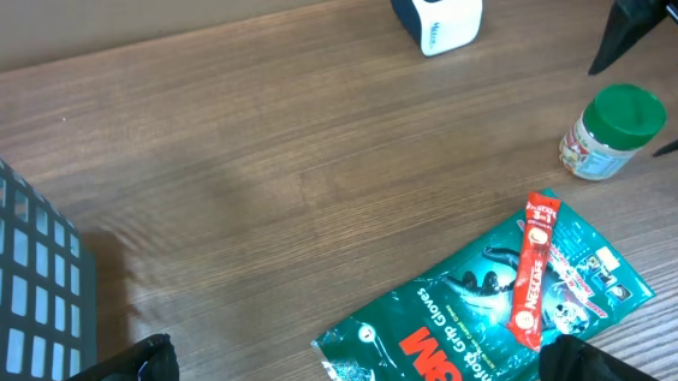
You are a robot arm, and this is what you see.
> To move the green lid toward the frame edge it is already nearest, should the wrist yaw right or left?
left
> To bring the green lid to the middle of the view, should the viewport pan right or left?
right
